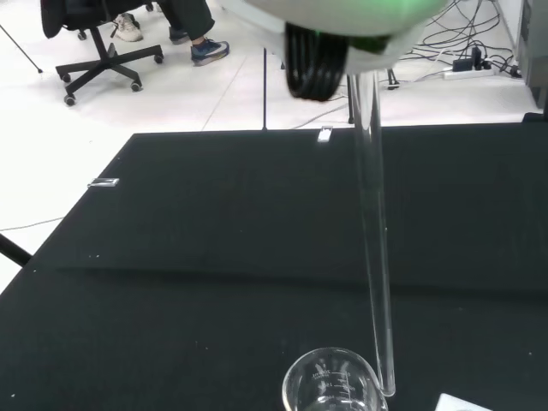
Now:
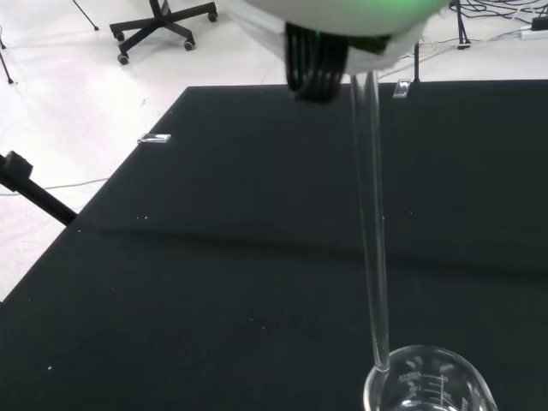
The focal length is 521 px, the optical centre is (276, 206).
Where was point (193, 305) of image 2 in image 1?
[142, 332]
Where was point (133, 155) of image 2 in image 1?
[83, 199]
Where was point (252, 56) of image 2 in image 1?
[198, 96]
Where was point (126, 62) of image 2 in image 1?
[72, 103]
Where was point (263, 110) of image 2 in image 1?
[205, 155]
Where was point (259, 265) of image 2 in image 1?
[202, 294]
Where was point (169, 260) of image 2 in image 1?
[120, 294]
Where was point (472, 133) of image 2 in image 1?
[383, 172]
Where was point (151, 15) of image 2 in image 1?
[98, 58]
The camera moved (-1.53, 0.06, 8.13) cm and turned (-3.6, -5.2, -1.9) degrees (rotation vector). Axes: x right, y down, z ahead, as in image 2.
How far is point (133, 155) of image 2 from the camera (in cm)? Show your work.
Same point in image 1: (83, 199)
Lens distortion: small
Without the rotation = (83, 199) rotated by (3.6, 5.2, 1.9) degrees = (136, 161)
Disparity in y = 161 - 155 = 6 px, too small to triangulate
Estimated depth ≈ 72.2 cm
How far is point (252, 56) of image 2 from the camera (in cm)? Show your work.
Same point in image 1: (198, 96)
Lens distortion: small
Without the rotation = (198, 96) rotated by (3.6, 5.2, 1.9) degrees = (249, 61)
Disparity in y = 61 - 56 = 5 px, too small to triangulate
Estimated depth ≈ 251.2 cm
